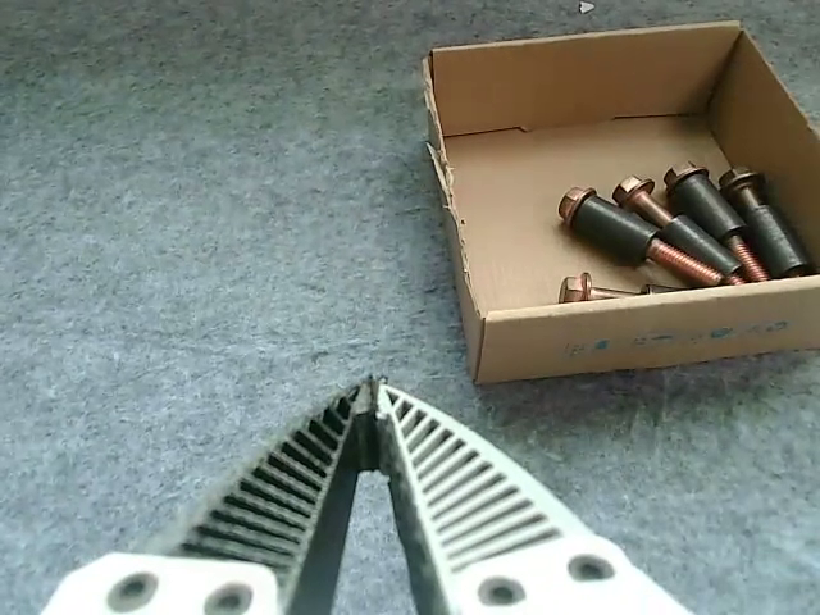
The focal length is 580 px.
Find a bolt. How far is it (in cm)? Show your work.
Position in the image: (616, 229)
Edges: (628, 262), (650, 225)
Span in the image = √((650 - 628)² + (262 - 225)²) = 43 px
Physical span ≈ 1.8 cm
Distance = focal length · physical span / span in the image = 580 · 1.8 / 43 = 24.3 cm
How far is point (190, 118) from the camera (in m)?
0.339
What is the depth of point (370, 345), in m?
0.248
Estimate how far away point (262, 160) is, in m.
0.315
